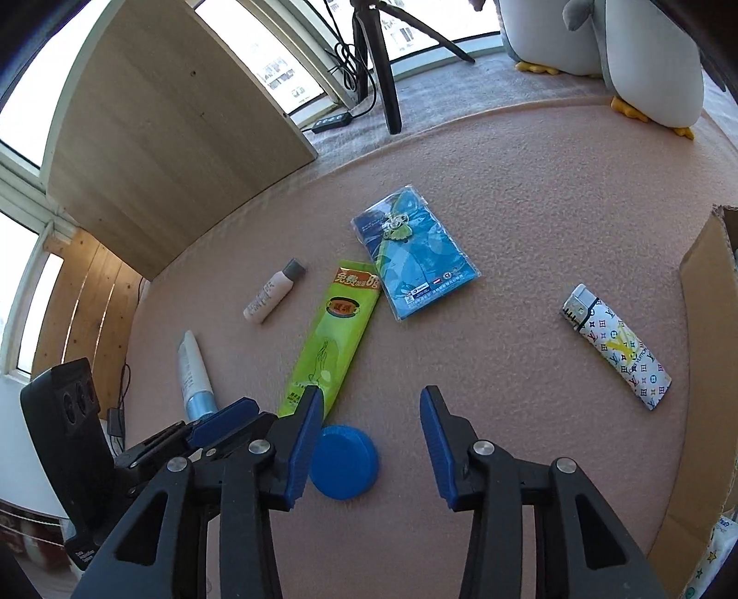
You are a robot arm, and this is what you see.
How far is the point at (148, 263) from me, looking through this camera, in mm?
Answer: 494mm
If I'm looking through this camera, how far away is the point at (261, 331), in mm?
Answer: 254mm
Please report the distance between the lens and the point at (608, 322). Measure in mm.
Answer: 112mm
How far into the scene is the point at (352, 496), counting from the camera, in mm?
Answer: 150mm
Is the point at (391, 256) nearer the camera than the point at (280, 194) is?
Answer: yes
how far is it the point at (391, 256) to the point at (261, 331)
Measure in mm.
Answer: 141mm
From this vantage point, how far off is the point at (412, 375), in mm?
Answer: 170mm
